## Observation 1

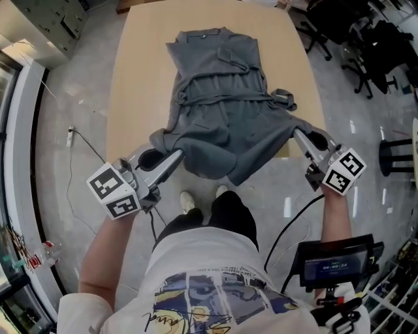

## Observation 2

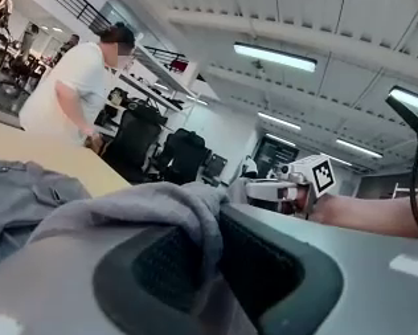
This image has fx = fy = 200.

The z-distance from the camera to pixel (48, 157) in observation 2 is 2.3ft.
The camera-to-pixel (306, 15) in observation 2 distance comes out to 5.5ft.
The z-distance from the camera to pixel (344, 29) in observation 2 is 5.3ft.
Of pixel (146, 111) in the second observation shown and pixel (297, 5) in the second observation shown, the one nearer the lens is pixel (297, 5) in the second observation shown.
